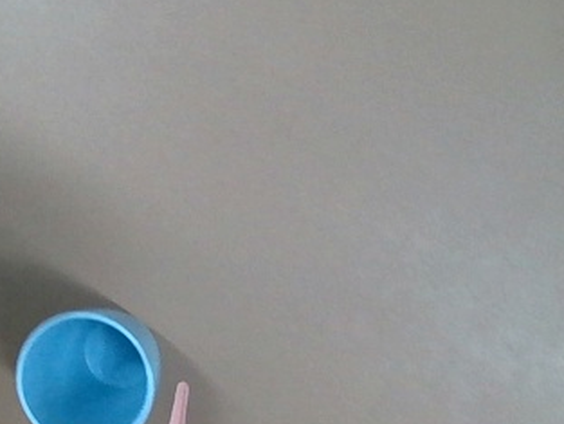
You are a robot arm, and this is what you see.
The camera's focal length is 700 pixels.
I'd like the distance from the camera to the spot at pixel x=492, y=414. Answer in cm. 47.6 cm
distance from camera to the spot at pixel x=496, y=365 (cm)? 47.7 cm
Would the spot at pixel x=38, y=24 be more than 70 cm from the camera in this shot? no
